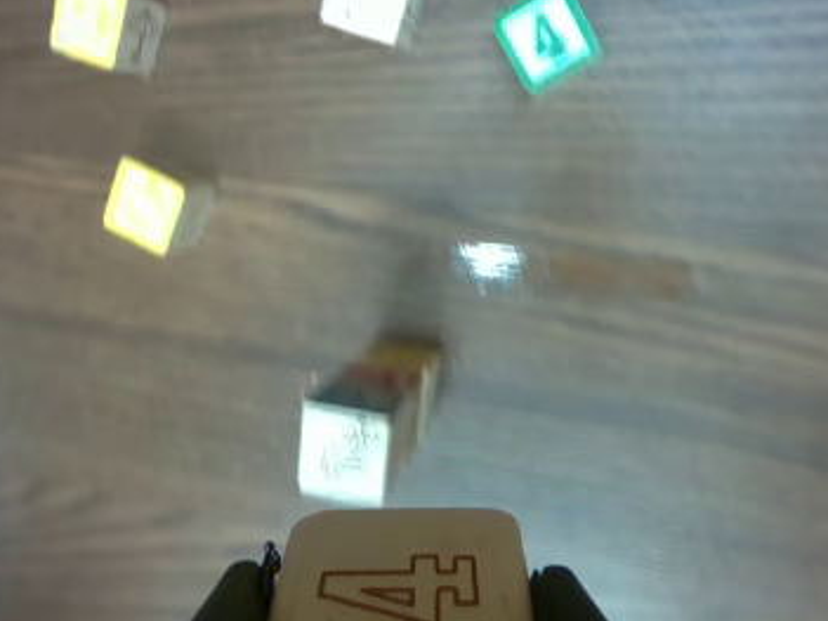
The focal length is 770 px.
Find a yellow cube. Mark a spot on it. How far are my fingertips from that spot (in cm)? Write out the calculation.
Where the fingertips would meet: pixel (427, 608), depth ≈ 9.5 cm
Yellow cube: pixel (156, 213), depth ≈ 31.0 cm
Forward = object depth − fingertip depth = 31.0 − 9.5 = 21.5 cm
Right of the fingertips ≈ -11.0 cm
Down from the fingertips ≈ -8.1 cm
Straight-line distance = √(forward² + right² + down²) = √(21.5² + (-11.0)² + (-8.1)²) = 25.5 cm
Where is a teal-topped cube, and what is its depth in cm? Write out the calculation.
Position in the image: (543, 31)
Opposite edges: (510, 56), (585, 16)
Span in the image = √((585 − 510)² + (56 − 16)²) = 85 px
True span ≈ 2.9 cm
Distance from the camera = focal length × true span / span in the image = 770 × 2.9 / 85 = 26.3 cm
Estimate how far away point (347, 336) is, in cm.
33.9
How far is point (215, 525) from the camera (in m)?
0.376
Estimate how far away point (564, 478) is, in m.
0.335
